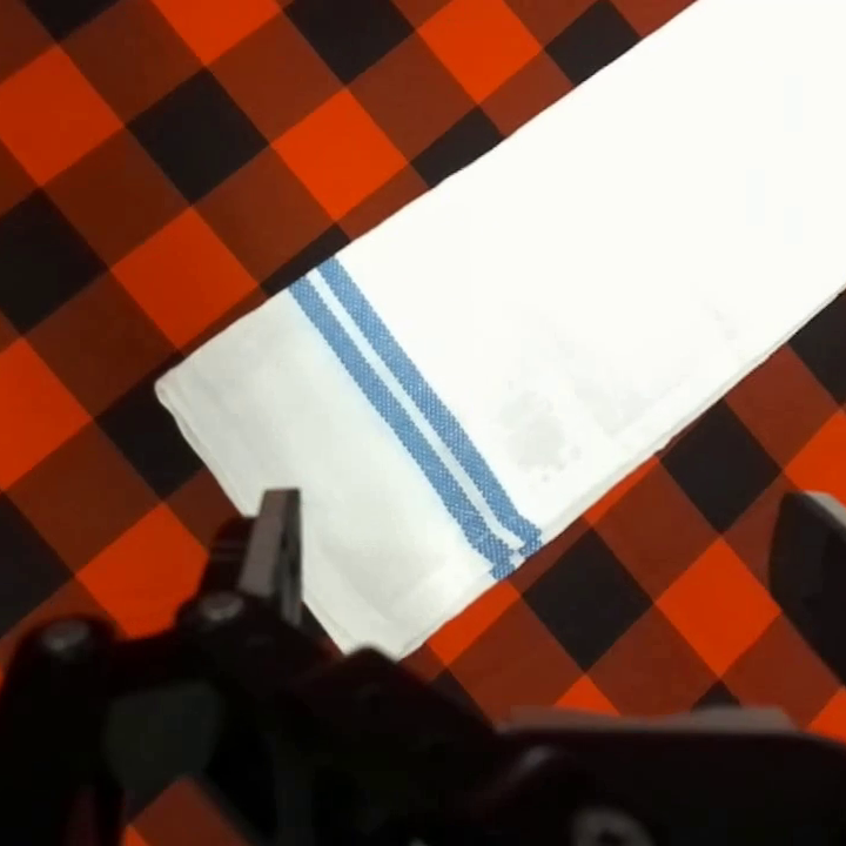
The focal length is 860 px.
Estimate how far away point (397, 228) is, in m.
0.344
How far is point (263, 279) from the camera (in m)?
0.336
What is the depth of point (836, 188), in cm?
37.8
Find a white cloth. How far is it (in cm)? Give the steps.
Position in the image: (652, 282)
Edge pixels: (563, 98), (760, 365)
Apparent span = √((760 - 563)² + (365 - 98)²) = 332 px
Actual span ≈ 13.9 cm
Depth = focal length · actual span / apparent span = 860 · 13.9 / 332 = 36.0 cm
